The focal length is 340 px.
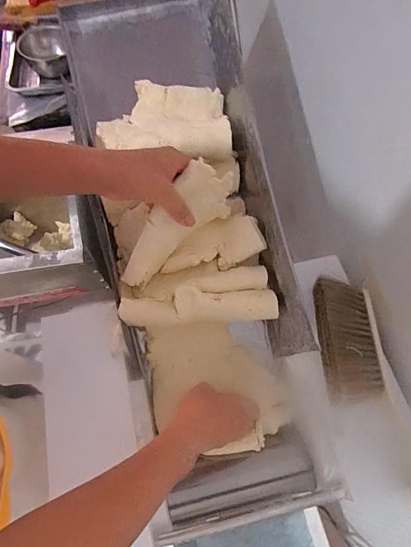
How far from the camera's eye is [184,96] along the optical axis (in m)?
0.615

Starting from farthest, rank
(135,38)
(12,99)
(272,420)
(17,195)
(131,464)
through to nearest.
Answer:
(12,99) → (135,38) → (272,420) → (17,195) → (131,464)

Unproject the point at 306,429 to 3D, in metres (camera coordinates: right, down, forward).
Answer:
(0.150, 0.237, 0.505)

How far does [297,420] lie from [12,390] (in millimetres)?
458

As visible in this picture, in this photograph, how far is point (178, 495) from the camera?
0.482m

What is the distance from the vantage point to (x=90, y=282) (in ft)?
3.043

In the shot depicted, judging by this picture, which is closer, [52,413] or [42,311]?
[52,413]

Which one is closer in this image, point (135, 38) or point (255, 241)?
point (255, 241)

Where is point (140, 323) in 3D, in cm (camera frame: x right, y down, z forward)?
(-9.7, 7.6, 49.1)

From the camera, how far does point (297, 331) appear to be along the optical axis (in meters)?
0.493

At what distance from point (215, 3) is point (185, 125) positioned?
0.794ft

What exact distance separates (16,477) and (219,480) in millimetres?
291

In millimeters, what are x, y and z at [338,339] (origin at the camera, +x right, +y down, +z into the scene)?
(192, 99, 499)

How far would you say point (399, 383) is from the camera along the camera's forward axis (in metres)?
0.525

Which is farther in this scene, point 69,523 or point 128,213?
point 128,213

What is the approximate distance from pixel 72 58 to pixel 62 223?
61.3 centimetres

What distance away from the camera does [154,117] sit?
60.1 cm

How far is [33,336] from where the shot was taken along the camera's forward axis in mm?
1127

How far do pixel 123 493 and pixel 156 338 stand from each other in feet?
0.873

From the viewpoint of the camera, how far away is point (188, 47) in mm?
699

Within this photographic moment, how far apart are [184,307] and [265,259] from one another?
16.2 cm

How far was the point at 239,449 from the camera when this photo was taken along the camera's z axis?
19.56 inches

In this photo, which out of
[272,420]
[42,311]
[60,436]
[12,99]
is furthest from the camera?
[42,311]
